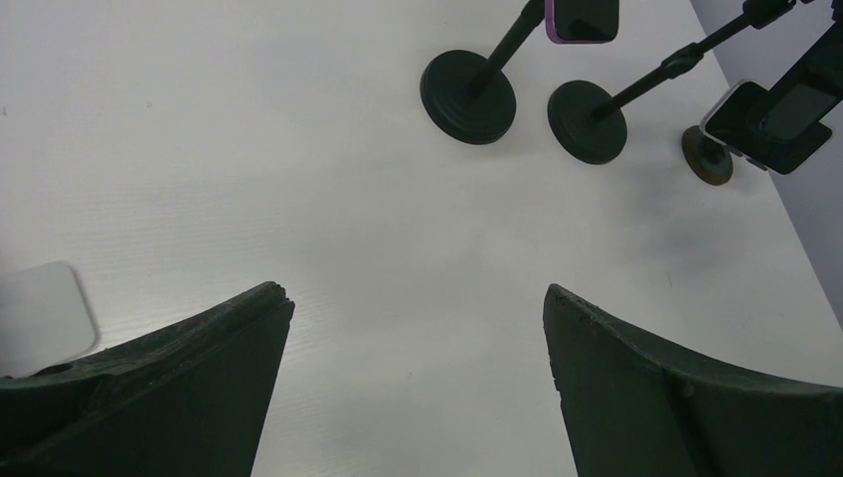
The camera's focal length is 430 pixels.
> Suppose a sheet of paper hides the photo's right half. Would most of the phone at 581,20 be hidden?
Yes.
> A crop window starts centred on the image; to bring it closer to the phone at 581,20, should it slide left or right?
Right.
